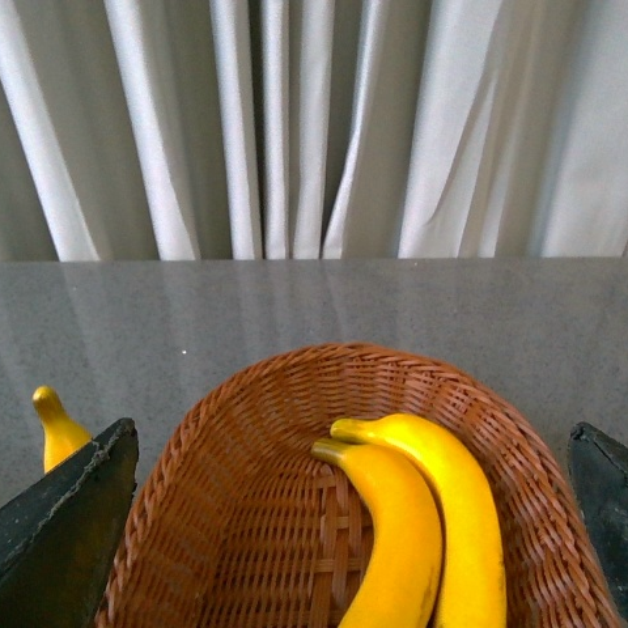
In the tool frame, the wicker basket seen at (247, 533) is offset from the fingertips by 48 mm to the left, 215 mm down and 144 mm forward.
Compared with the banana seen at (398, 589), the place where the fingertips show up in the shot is higher.
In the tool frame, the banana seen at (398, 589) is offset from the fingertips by 35 mm to the right, 174 mm down and 79 mm forward.
